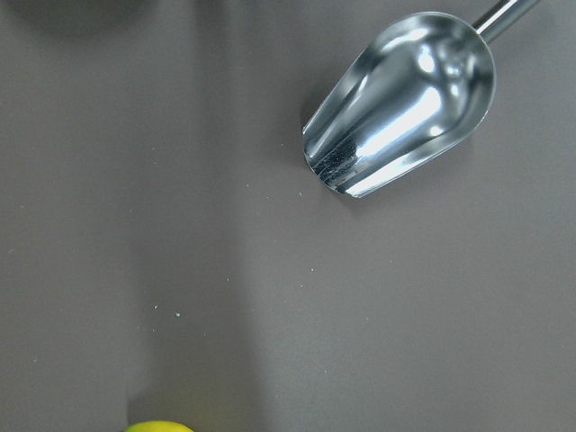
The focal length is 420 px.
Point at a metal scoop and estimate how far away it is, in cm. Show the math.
Pixel: (400, 103)
Edge pixels: (377, 37), (471, 132)
Size in pixels = √((471 − 377)² + (132 − 37)²) = 134 px
Real size ≈ 9.8 cm
Depth = focal length × real size / size in pixels = 420 × 9.8 / 134 = 30.7 cm
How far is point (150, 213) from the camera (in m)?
0.343
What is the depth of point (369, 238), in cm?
34.2
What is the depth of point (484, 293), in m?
0.343
